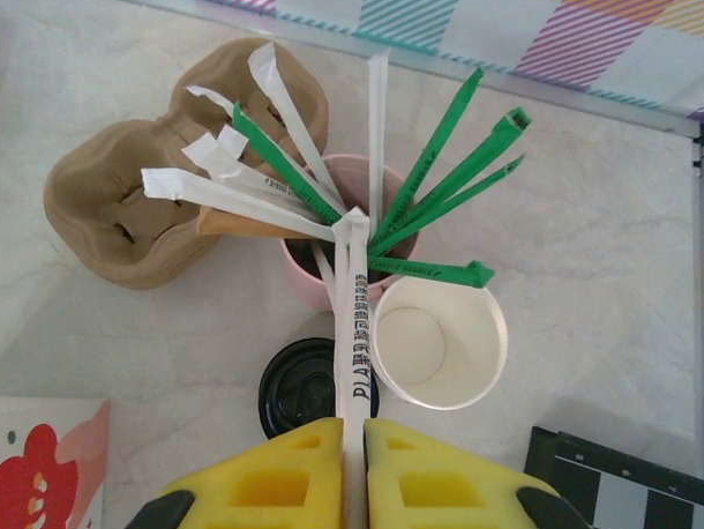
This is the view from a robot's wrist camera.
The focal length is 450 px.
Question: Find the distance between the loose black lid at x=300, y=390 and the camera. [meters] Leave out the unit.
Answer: 0.349

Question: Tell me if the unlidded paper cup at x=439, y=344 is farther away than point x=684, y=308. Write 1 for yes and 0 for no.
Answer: 0

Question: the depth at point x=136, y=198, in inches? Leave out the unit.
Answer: 13.9

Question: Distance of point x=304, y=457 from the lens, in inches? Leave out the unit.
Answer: 2.8

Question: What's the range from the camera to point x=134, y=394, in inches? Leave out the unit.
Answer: 14.1

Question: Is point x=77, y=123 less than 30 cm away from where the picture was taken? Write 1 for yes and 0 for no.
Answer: 0

